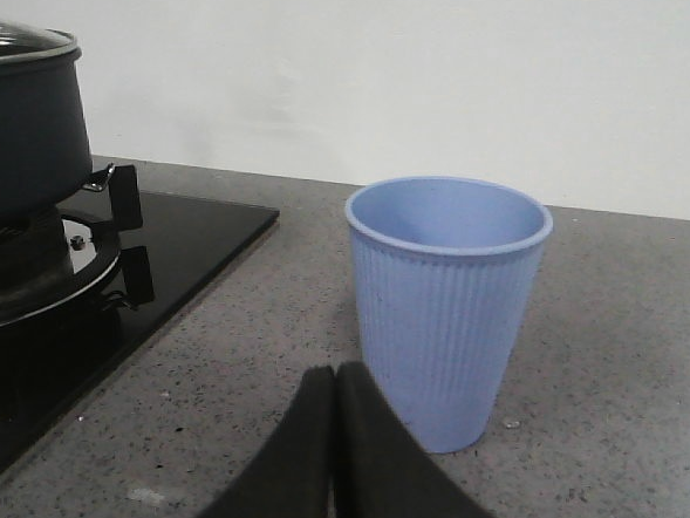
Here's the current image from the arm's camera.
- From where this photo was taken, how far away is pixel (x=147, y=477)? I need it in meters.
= 0.246
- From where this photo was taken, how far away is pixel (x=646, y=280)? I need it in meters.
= 0.410
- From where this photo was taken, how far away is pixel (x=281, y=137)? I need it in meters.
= 0.582
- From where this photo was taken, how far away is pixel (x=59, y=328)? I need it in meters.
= 0.332
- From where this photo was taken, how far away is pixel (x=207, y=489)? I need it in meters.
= 0.241
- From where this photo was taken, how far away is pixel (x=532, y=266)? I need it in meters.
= 0.215
